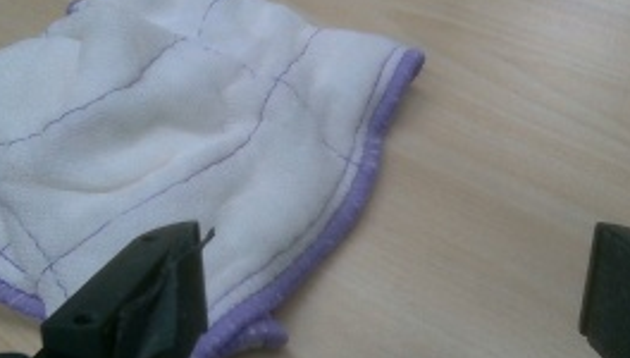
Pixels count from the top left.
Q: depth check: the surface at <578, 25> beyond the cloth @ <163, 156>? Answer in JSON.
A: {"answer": true}
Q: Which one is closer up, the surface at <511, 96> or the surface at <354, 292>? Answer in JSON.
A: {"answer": "surface at <354, 292>"}
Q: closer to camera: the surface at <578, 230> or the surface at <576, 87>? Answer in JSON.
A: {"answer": "surface at <578, 230>"}
